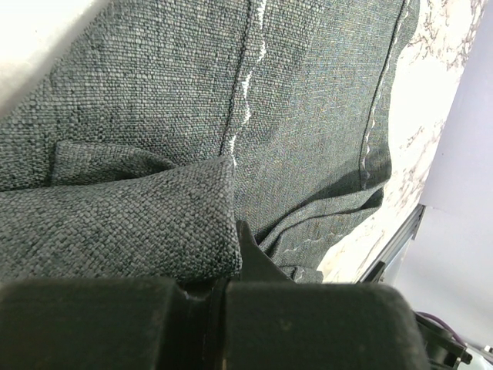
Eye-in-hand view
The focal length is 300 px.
Input: The cloth located at (274, 85), left or right of the fingertips, and how much? Use a full sentence.
Output: Measured left/right from the fingertips, the cloth located at (274, 85) sits 1.9 cm right.
Input: What forward distance along the tool axis separates the fingertips from the cloth located at (274, 85)? Use a full sentence.
Output: Along the tool axis, the cloth located at (274, 85) sits beyond the tool tip by 4.7 cm.
